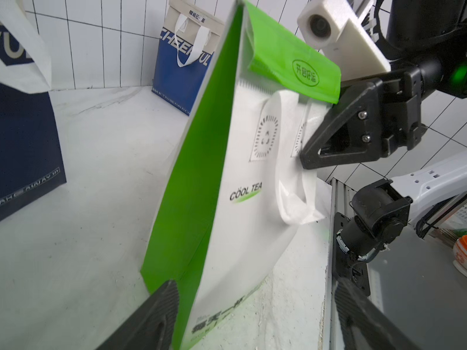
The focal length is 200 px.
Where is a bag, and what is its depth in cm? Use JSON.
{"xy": [237, 202], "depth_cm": 12.3}
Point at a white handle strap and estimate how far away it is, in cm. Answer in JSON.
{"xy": [202, 35], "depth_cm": 53.2}
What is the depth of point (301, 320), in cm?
27.5
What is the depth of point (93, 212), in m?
0.27
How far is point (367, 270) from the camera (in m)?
0.41
